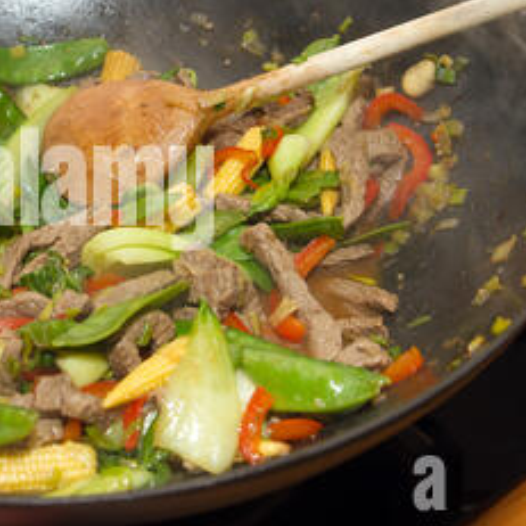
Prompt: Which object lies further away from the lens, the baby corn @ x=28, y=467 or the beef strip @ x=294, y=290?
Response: the beef strip

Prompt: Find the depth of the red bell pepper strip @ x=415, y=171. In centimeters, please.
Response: ~52.3 cm

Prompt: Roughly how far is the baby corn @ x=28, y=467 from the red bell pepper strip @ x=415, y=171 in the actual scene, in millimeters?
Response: ~199 mm

